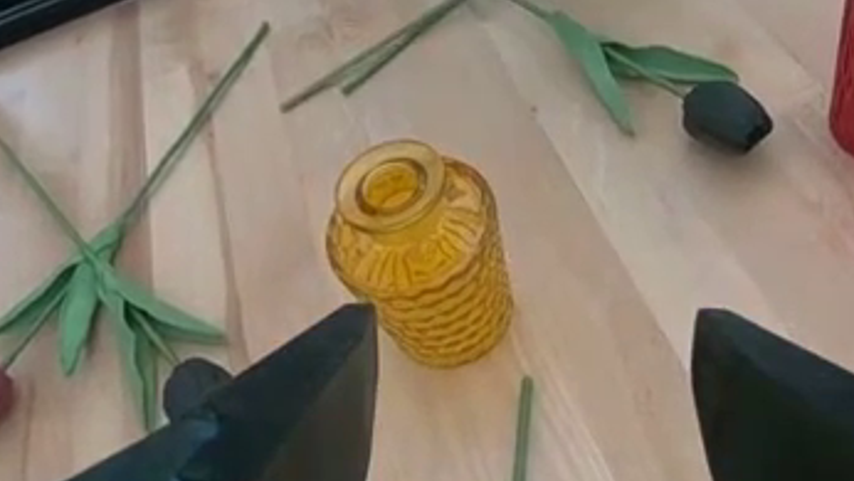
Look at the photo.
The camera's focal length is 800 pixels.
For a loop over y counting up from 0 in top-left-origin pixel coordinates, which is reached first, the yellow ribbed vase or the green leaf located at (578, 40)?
the green leaf
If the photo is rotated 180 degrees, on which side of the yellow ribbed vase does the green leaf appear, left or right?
left
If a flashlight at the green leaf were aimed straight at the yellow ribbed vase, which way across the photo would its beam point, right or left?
left
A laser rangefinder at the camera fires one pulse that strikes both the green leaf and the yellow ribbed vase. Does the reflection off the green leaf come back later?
yes
